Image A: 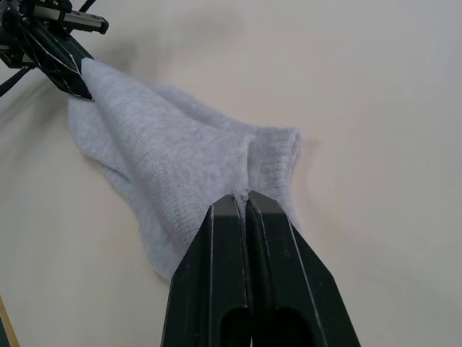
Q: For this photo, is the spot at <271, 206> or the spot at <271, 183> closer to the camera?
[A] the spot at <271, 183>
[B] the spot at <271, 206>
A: [B]
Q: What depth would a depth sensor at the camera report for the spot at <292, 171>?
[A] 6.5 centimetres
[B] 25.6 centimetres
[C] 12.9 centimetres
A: [C]
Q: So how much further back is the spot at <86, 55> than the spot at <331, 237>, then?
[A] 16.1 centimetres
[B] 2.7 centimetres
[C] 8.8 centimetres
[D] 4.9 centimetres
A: [C]
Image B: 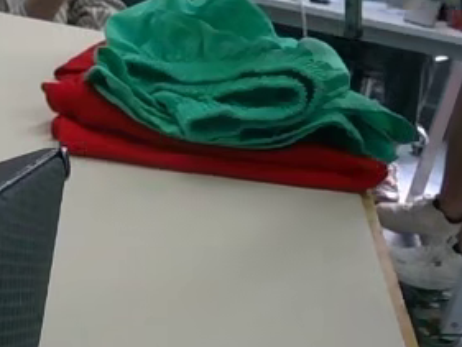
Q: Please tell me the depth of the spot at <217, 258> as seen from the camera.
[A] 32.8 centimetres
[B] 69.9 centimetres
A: [A]
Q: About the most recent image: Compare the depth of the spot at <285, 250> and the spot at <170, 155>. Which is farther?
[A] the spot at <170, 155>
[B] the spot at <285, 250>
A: [A]
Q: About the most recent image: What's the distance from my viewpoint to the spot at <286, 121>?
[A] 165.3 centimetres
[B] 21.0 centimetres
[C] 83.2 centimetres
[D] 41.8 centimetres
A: [D]
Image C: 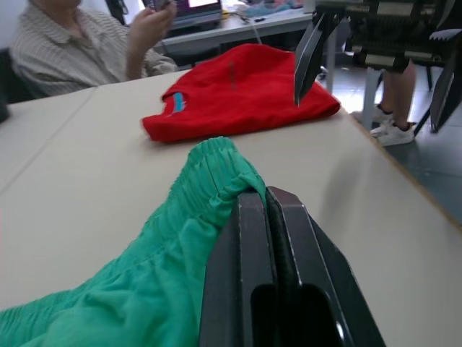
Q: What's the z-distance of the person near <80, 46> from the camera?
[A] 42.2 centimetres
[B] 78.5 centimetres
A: [B]
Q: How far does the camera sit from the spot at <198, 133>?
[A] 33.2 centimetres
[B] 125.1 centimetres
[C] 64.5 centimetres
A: [A]
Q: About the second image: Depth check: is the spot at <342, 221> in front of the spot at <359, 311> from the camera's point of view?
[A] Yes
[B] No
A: [B]
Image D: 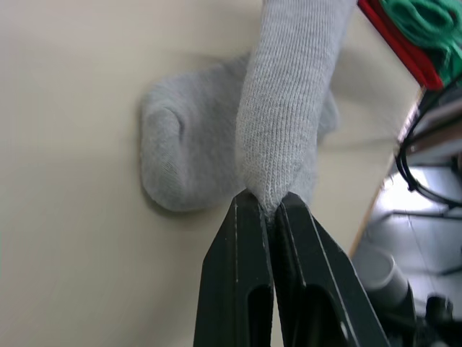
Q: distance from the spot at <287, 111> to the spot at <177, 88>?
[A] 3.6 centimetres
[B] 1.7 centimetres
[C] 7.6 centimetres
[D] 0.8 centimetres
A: [C]
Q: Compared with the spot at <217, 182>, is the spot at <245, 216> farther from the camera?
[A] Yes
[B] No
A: [B]
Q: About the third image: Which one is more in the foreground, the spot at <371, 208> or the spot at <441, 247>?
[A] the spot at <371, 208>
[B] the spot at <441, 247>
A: [B]
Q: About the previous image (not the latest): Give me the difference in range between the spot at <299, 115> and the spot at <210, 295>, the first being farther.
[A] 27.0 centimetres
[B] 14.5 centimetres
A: [A]
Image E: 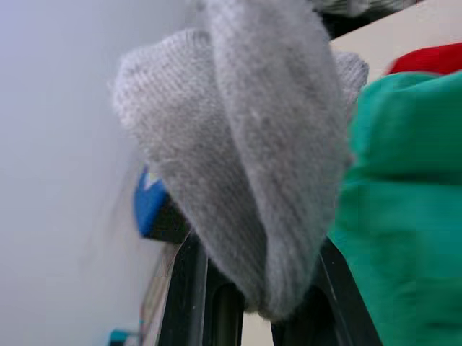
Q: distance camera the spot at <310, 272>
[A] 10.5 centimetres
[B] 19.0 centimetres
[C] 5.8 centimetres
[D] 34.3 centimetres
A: [C]
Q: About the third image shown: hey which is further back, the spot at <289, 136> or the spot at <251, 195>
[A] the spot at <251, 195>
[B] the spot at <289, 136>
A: [B]
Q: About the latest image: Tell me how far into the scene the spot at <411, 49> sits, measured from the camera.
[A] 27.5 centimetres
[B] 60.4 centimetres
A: [A]
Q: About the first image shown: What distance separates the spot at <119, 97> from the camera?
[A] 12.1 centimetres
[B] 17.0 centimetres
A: [B]
